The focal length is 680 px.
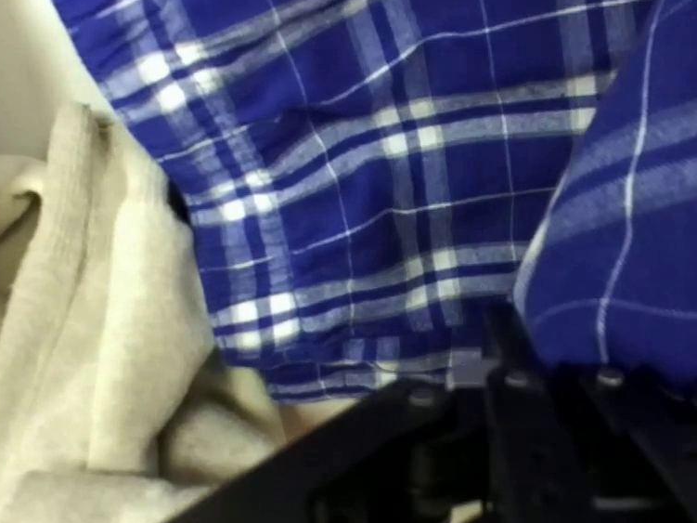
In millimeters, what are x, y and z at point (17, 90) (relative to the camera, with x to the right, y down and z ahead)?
(-144, -75, 312)

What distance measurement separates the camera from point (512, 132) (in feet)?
0.830

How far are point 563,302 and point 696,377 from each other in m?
0.029

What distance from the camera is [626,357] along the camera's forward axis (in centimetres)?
12.6

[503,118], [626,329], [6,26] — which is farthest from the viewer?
[6,26]

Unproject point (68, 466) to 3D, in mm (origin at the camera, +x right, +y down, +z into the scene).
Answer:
(-97, 72, 244)

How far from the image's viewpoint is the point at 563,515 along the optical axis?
0.082m

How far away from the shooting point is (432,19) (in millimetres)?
238

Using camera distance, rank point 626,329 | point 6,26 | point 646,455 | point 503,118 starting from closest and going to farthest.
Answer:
point 646,455, point 626,329, point 503,118, point 6,26

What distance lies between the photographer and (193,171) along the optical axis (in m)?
0.248

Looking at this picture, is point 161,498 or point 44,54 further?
point 44,54

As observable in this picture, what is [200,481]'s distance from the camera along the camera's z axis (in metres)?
0.269

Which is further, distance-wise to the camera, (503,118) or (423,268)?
(423,268)

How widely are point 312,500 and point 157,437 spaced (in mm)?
192

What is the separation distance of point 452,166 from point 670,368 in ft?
0.499

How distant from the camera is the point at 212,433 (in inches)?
11.01

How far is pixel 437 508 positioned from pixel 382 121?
165mm

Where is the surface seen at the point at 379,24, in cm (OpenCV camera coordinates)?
(1.1, -8.2, 23.8)

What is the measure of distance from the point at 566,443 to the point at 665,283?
1.69 inches

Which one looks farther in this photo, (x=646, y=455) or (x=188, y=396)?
(x=188, y=396)

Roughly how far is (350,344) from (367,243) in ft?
0.136

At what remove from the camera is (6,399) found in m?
0.257

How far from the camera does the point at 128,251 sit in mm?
250
